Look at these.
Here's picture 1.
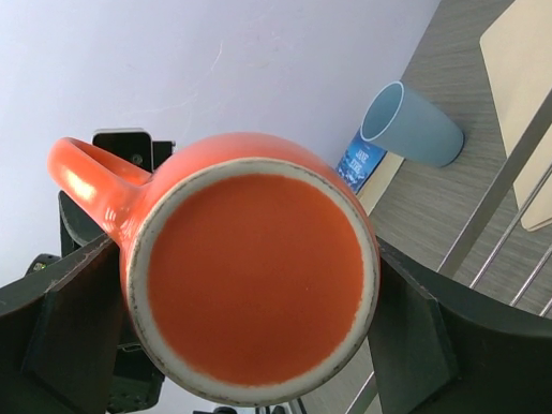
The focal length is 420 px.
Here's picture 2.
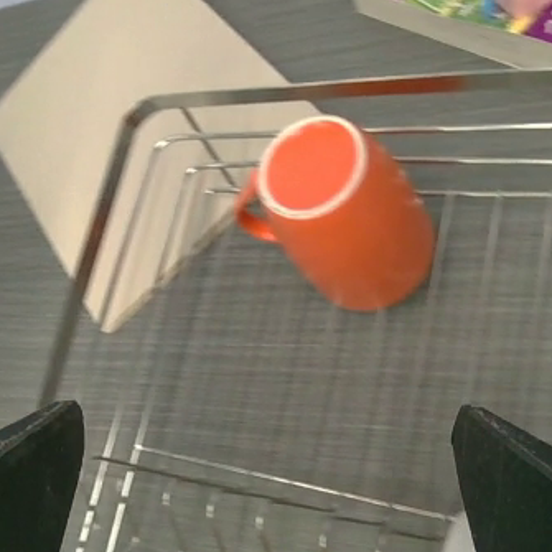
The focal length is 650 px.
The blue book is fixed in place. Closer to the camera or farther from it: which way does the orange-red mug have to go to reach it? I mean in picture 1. farther
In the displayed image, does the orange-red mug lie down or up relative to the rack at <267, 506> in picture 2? up
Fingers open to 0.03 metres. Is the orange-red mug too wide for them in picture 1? Yes
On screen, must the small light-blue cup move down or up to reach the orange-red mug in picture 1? down
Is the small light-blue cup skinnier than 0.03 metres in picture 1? No
